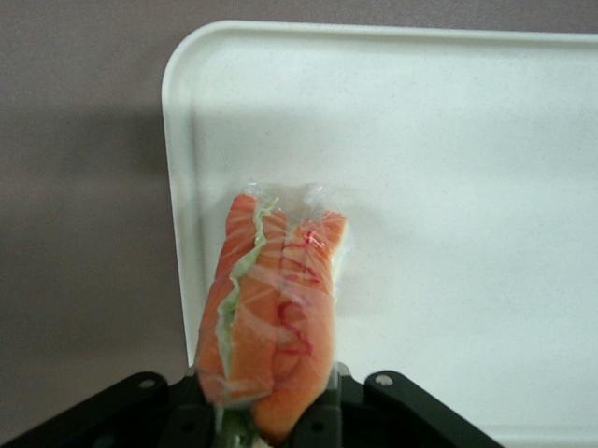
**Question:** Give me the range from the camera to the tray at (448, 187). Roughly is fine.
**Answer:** roughly 20 cm

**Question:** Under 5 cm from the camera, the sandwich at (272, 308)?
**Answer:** no

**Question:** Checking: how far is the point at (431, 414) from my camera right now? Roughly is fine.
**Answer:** roughly 10 cm

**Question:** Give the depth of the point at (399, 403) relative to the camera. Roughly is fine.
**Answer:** roughly 10 cm

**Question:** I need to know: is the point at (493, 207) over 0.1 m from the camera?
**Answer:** yes

